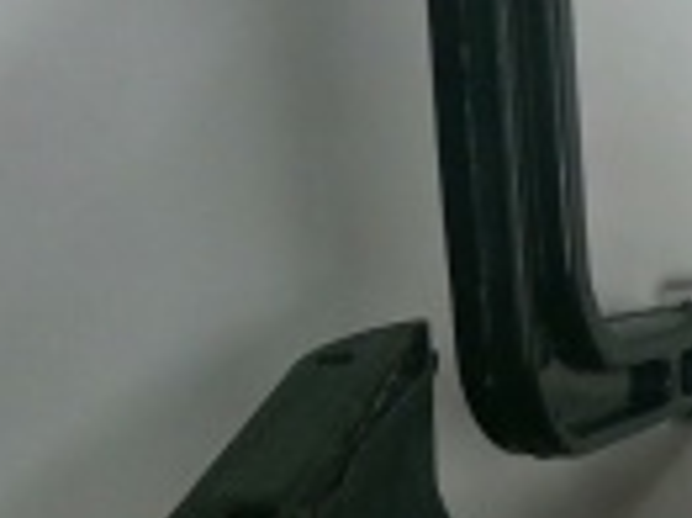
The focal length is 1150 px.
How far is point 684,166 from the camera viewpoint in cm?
12.5

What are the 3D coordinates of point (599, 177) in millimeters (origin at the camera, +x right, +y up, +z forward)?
(28, 9, 126)

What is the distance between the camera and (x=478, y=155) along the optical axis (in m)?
0.083

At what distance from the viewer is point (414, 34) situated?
13.0 cm

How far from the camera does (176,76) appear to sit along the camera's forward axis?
0.440 feet

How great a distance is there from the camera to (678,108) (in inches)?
4.93

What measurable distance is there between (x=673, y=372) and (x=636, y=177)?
0.090 ft

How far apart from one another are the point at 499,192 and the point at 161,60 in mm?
61

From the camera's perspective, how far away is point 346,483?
0.077 m

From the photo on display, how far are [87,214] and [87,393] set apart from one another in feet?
0.064

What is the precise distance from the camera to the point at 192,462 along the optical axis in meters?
0.133

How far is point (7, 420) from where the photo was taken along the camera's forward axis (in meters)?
0.136

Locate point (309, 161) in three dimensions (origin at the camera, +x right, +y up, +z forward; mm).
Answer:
(-3, 10, 132)

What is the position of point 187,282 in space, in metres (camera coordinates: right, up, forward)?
(-0.016, -0.003, 0.134)

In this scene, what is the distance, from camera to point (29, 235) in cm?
13.6
